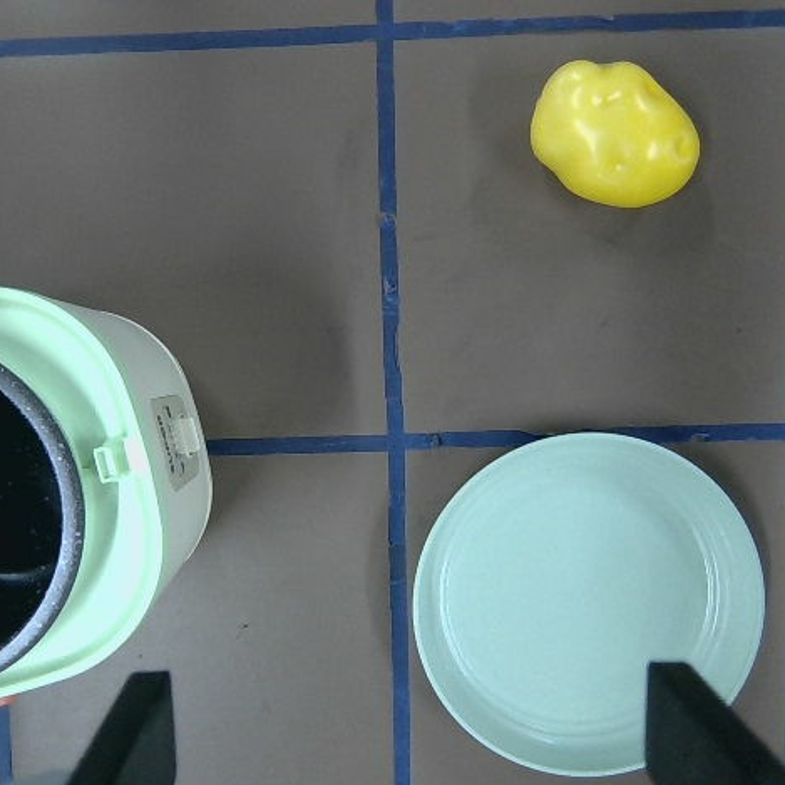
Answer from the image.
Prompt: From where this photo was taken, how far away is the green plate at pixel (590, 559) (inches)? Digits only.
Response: 18.2

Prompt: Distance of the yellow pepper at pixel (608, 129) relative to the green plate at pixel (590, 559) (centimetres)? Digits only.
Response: 24.5

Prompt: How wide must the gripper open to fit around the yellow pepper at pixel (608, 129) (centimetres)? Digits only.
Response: 9.0

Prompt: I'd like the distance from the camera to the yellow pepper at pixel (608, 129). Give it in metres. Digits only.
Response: 0.406

